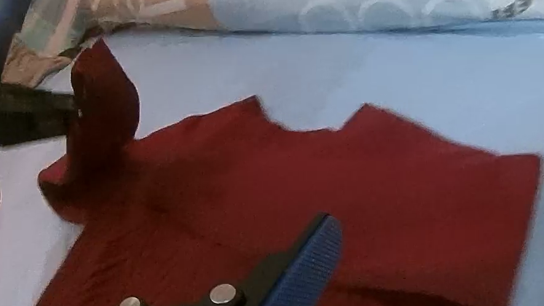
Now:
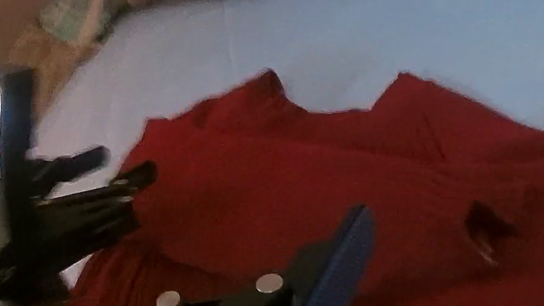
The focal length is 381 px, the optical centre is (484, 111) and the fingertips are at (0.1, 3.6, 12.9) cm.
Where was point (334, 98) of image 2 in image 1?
[308, 120]
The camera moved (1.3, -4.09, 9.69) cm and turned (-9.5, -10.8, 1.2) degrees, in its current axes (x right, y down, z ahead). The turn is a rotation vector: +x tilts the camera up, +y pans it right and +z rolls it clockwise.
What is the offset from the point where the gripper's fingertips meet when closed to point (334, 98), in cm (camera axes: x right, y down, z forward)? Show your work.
In image 1: (308, 120)
Lens distortion: too large to triangulate
Depth by eye ≈ 31.9 cm
Right of the camera ≈ -13.3 cm
Down from the camera ≈ -1.2 cm
Offset = (right, down, depth) − fingertips = (-13.3, -1.2, 31.9) − (0.1, 3.6, 12.9) = (-13.4, -4.8, 19.0) cm
Between the fingers? no
